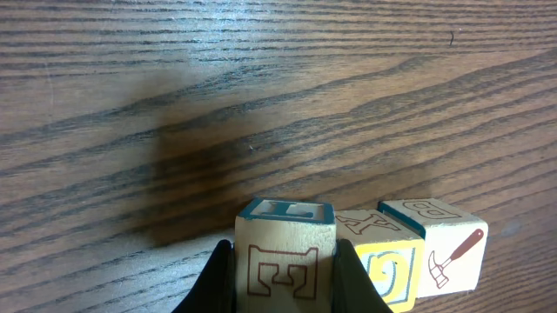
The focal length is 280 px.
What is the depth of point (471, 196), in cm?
14.4
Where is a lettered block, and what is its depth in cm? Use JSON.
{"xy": [387, 244], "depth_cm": 9.6}
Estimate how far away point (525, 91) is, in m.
0.14
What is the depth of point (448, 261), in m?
0.10
